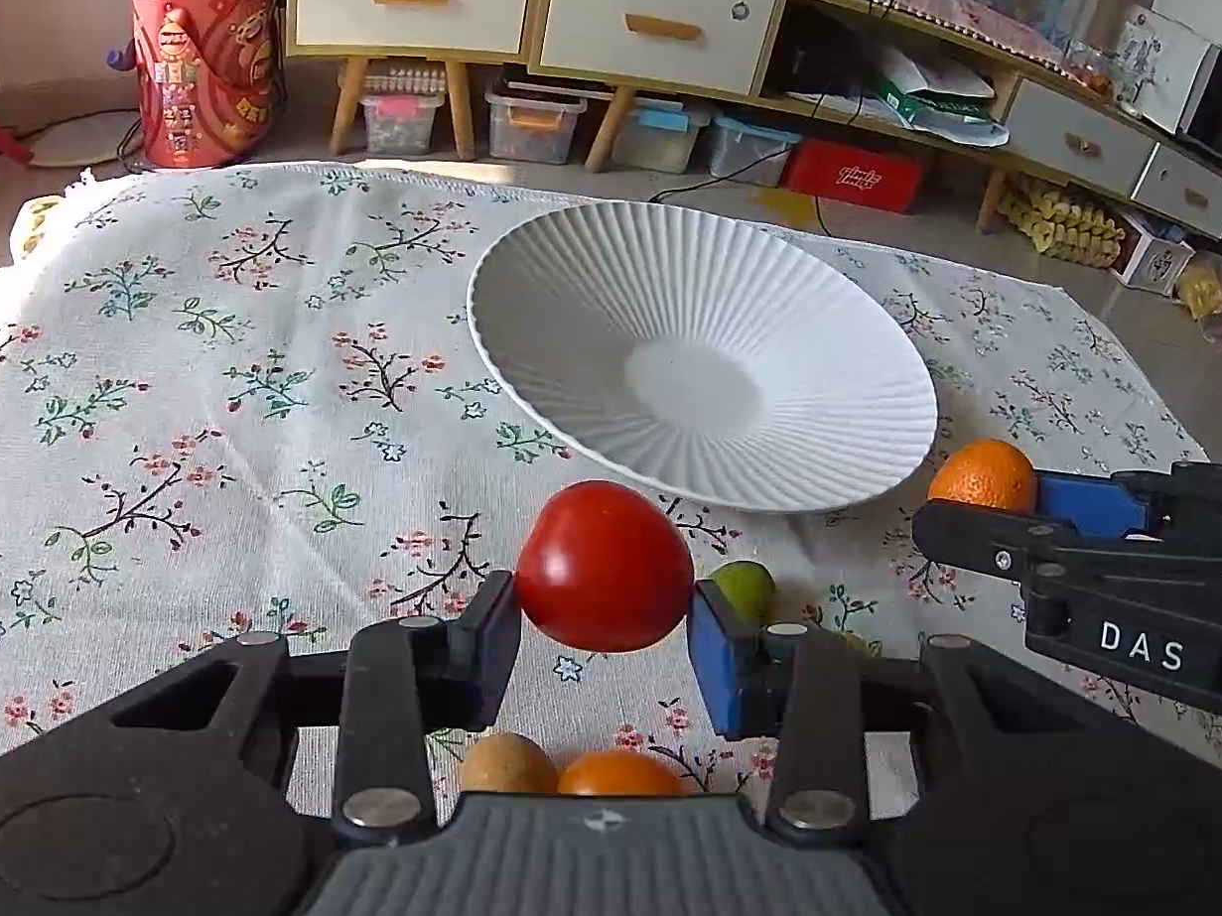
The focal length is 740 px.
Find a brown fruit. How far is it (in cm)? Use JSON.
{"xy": [508, 763], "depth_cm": 17.6}
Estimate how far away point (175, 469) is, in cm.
24.0
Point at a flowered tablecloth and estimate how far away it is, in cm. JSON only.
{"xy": [159, 439], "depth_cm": 24.8}
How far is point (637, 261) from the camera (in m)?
0.358
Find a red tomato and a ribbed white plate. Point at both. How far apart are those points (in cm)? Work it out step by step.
Red tomato: at (603, 565), depth ≈ 13.4 cm
Ribbed white plate: at (823, 330), depth ≈ 35.0 cm
Difference in the image plane ≈ 12.9 cm
Depth difference = 35.0 - 13.4 = 21.6 cm
Straight-line distance = sqrt(difference in the image plane^2 + depth difference^2) = sqrt(12.9^2 + 21.6^2) = 25.2 cm
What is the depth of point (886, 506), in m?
0.303
